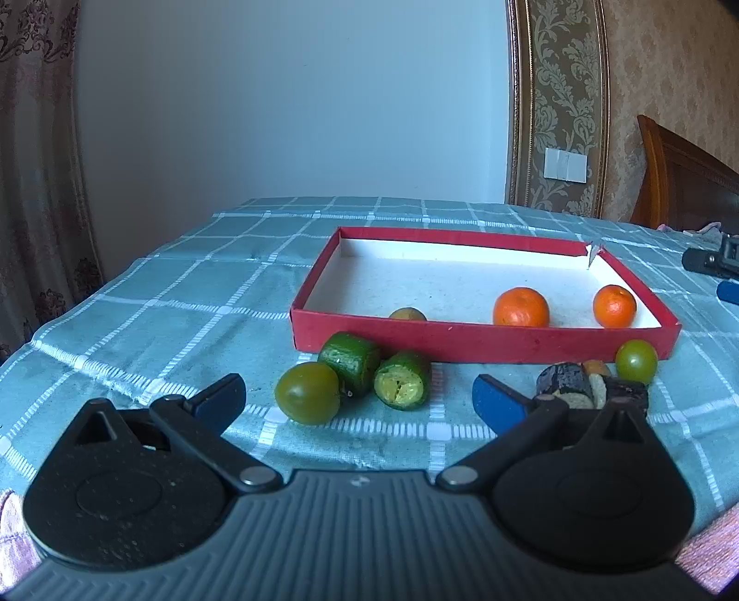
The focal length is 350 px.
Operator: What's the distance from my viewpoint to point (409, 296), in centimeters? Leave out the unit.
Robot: 29.3
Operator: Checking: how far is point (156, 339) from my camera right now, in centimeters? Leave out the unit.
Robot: 23.5
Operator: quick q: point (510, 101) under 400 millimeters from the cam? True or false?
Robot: False.
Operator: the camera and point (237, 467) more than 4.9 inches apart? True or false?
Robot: False.
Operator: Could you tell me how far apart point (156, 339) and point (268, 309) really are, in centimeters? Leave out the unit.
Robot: 9.7
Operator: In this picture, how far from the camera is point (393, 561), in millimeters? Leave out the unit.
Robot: 39
